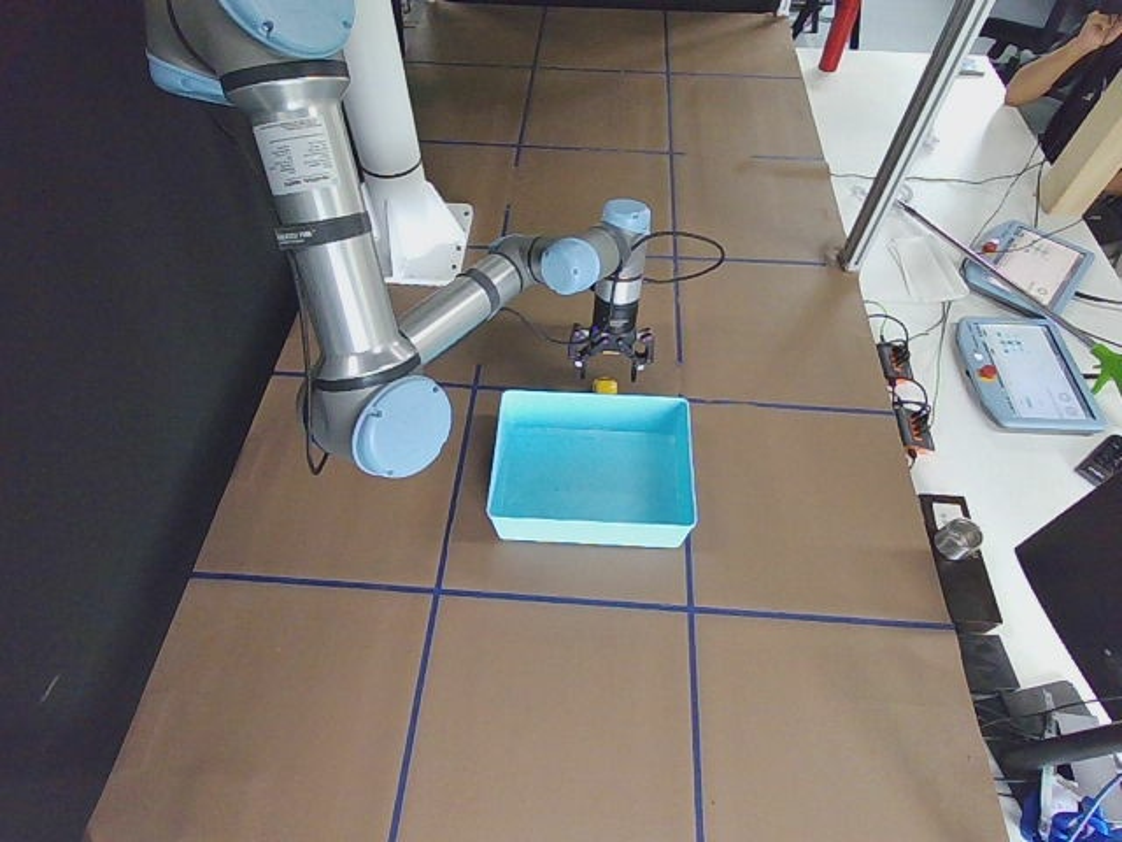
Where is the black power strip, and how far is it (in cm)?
(916, 435), 127.7 cm
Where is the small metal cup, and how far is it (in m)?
(956, 539), 1.082 m
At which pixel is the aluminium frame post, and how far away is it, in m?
(961, 28), 1.021 m
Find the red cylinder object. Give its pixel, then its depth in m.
(840, 27), 2.019 m
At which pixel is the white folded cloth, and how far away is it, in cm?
(919, 267), 158.9 cm
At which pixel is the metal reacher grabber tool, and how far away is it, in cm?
(1105, 360), 133.3 cm
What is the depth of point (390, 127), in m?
1.192
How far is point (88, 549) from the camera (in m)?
0.931
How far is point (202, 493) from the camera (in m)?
1.218
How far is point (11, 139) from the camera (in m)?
0.717
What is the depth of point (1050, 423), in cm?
130.3
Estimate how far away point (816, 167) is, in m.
1.650
